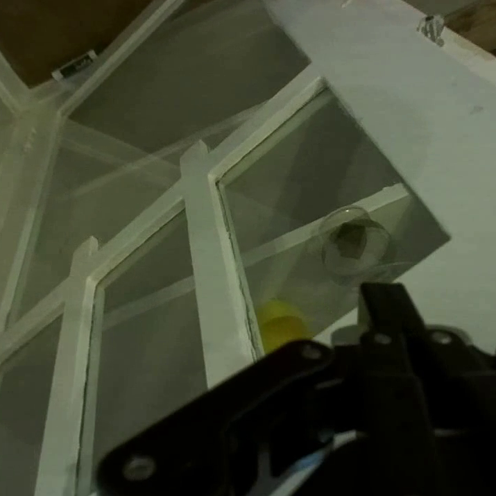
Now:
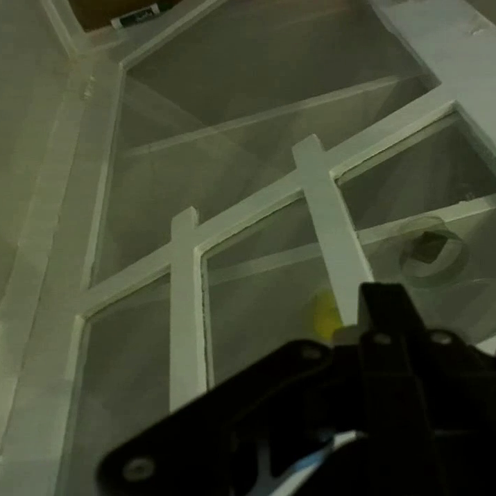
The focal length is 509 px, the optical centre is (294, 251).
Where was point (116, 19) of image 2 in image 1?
[56, 71]
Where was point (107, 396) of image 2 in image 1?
[5, 452]
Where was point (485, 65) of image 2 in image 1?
[352, 33]
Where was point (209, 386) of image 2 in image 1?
[86, 425]
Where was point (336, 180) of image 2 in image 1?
[217, 183]
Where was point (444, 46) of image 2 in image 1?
[318, 25]
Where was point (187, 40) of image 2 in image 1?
[131, 79]
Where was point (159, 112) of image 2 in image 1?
[103, 152]
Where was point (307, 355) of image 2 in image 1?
on the gripper
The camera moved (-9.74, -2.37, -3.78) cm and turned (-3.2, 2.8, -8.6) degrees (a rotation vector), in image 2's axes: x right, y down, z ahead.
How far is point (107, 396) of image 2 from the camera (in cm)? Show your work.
Match in image 1: (5, 452)
Lens distortion: small
With the camera's turn undone = (5, 452) rotated by (3.2, -2.8, 8.6) degrees = (-49, 378)
Shift in x = -49 - 107 = -156 px
Pixels from centre = -49 - 294 = -343 px
Depth = (focal length * move right - pixels from centre * move ahead) / shift = (509 * (-9.74) - (-343) * (-3.78)) / (-156) = (-4957.66 - 1296.54) / (-156) = -6254.2 / (-156) = 40.1 cm
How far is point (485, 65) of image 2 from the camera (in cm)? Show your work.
Match in image 1: (352, 33)
Lens distortion: small
With the camera's turn undone = (352, 33) rotated by (3.2, -2.8, 8.6) degrees = (363, 10)
Shift in x = 363 - 485 = -122 px
Pixels from centre = 363 - 294 = 69 px
Depth = (focal length * move right - pixels from centre * move ahead) / shift = (509 * (-9.74) - 69 * (-3.78)) / (-122) = (-4957.66 - (-260.82)) / (-122) = -4696.84 / (-122) = 38.5 cm
